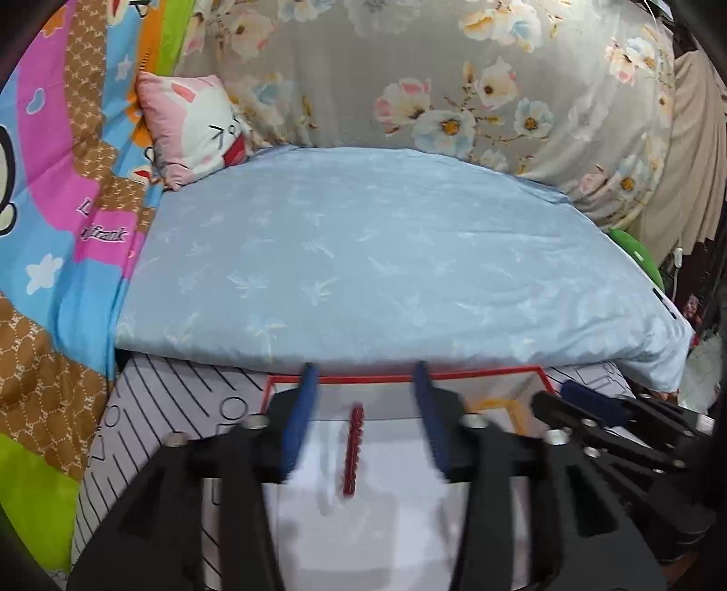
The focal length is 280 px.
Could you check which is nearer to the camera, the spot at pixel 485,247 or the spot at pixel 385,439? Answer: The spot at pixel 385,439 is the nearer one.
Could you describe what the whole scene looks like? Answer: A dark gripper with two blurry fingers reaches over a white, red-rimmed container holding a thin, ridged red item. Behind it is a pale blue cloth with a faint leaf pattern, in front of a floral fabric backdrop. A colourful cartoon-print fabric hangs on the left, with a pink and white cat-faced cushion next to it.
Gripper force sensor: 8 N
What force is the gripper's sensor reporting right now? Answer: 8 N
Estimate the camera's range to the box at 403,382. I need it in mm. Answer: 197 mm, roughly.
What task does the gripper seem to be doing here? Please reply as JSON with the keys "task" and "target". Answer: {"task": "reaching into or over a container, possibly to pick up or having just released an item", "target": "thin ridged red object"}
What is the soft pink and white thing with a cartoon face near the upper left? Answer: A cushion
